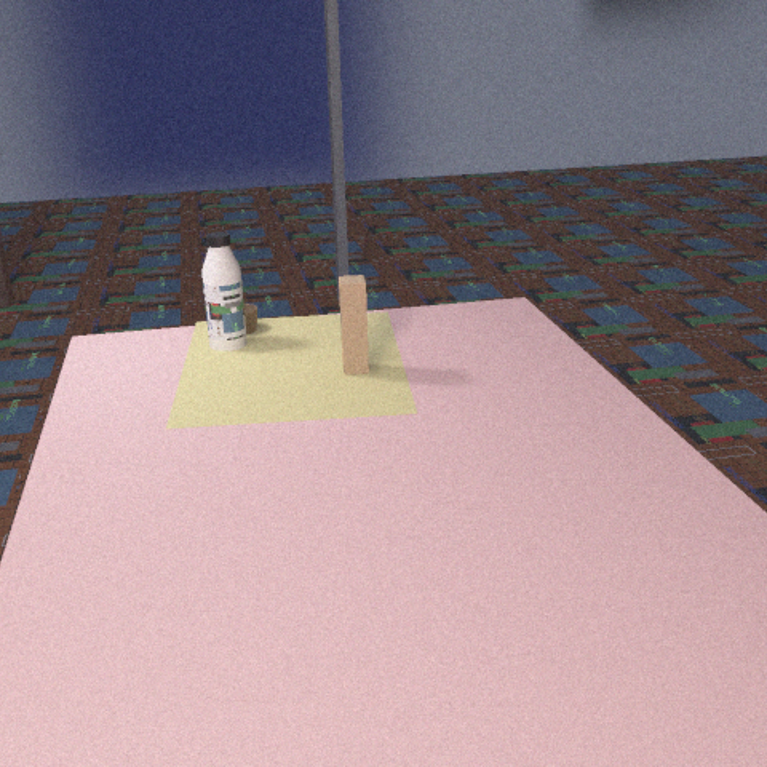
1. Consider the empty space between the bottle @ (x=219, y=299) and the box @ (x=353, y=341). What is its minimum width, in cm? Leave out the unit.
16
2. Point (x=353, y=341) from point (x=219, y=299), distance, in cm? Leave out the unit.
20
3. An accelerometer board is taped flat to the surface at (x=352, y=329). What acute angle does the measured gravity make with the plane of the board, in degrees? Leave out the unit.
0
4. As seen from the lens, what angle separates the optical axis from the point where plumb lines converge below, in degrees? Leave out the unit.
67
